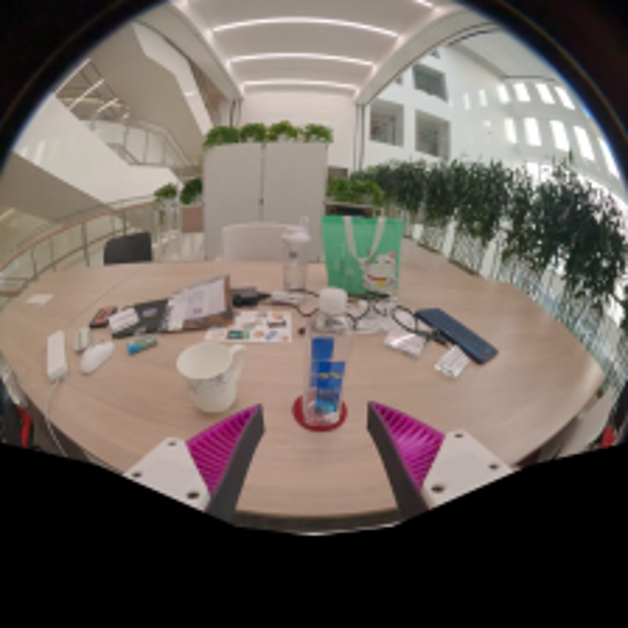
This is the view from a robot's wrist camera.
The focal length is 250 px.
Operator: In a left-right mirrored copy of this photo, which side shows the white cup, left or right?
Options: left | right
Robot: right
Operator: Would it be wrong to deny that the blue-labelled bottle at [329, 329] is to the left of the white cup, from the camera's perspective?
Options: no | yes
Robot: no
